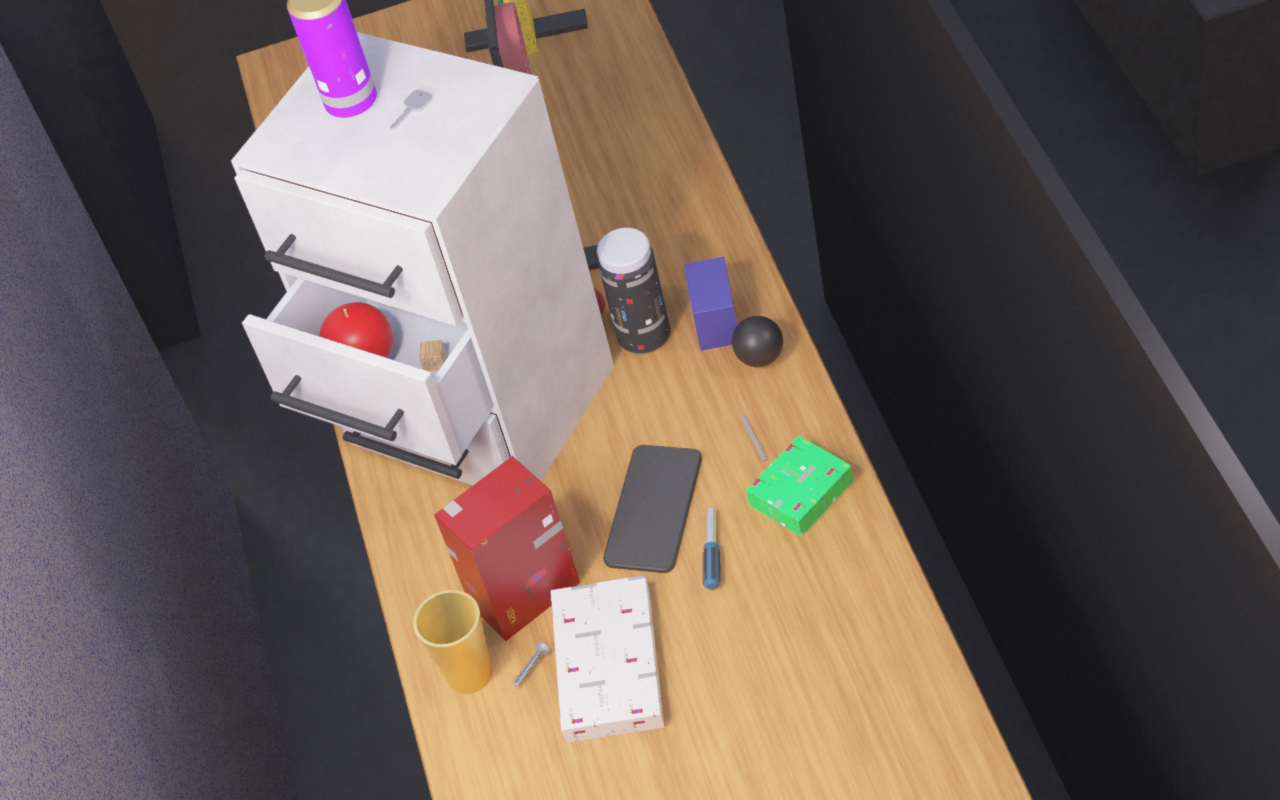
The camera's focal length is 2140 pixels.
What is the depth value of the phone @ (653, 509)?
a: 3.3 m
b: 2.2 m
b
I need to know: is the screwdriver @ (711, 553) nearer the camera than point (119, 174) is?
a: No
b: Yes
b
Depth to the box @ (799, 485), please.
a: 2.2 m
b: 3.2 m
a
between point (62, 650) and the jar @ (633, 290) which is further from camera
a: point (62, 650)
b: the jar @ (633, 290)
b
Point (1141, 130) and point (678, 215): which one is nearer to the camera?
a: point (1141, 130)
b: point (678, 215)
b
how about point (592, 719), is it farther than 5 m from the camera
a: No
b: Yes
a
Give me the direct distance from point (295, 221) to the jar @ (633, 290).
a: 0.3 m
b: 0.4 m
b
